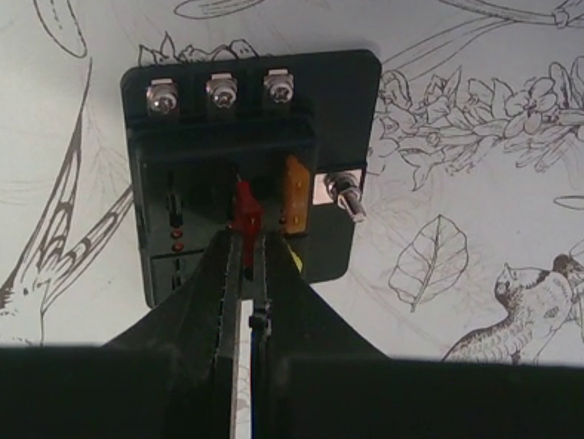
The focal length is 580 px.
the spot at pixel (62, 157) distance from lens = 15.3 cm
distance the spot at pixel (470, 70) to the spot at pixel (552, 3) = 2.9 cm
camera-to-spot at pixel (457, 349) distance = 27.6 cm
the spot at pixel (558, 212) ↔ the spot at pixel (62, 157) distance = 18.4 cm
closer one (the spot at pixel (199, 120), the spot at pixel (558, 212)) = the spot at pixel (199, 120)
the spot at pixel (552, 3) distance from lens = 16.9 cm
